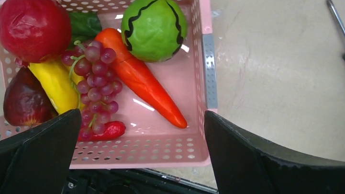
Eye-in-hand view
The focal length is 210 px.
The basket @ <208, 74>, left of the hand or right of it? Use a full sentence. Compared with the jaws, the basket @ <208, 74> is off to the right.
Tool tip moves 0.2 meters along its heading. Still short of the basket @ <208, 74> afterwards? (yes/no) No
